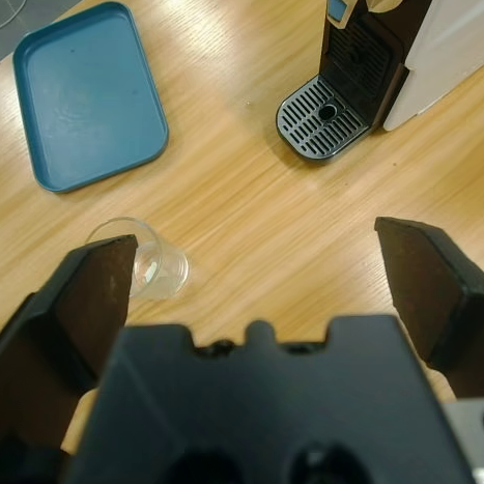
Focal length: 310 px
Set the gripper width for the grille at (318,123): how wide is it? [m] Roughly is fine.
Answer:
about 0.08 metres
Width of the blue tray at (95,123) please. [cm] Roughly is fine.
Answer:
about 17 centimetres
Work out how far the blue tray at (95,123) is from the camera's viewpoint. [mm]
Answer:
about 379 millimetres
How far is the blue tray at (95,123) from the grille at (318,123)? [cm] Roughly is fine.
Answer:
about 27 centimetres
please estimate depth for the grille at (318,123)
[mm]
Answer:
about 328 millimetres
